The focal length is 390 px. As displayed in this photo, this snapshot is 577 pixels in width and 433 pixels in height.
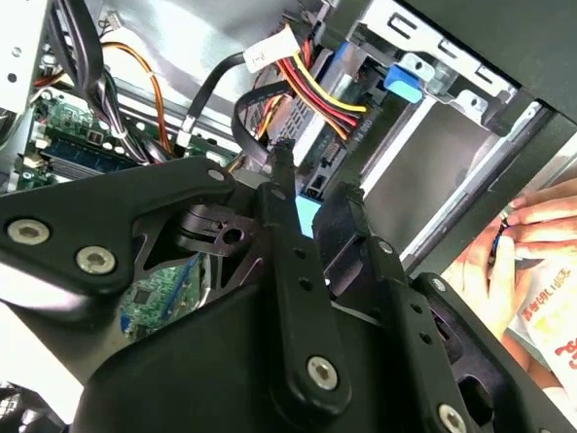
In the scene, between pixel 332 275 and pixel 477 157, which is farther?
pixel 477 157

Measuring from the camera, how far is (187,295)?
0.356 m

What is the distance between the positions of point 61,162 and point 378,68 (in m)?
0.239

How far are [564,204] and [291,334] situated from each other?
0.412 metres

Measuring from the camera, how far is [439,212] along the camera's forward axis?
8.00 inches

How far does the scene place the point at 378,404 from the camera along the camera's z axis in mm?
72

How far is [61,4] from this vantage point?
153 millimetres

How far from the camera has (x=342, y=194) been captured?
148 millimetres

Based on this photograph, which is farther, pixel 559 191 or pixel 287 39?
pixel 559 191

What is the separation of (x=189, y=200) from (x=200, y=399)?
0.051 metres

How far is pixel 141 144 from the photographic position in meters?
0.254

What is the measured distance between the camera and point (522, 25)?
0.148 meters

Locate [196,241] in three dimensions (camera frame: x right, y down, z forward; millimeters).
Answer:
(-25, 7, 106)

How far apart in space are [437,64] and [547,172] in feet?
1.095

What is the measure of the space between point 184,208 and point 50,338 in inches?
1.73

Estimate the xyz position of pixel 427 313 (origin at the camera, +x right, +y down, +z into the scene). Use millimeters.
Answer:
(33, 23, 93)

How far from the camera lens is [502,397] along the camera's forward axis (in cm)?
8.9

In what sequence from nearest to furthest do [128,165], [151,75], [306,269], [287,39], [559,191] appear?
[306,269]
[287,39]
[151,75]
[128,165]
[559,191]

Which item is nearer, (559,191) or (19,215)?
(19,215)

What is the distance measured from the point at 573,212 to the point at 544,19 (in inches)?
11.74

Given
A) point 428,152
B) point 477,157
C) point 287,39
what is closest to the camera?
point 287,39

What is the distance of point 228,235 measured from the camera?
0.111 metres

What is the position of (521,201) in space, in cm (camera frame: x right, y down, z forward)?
(24.9, -1.6, 41.5)
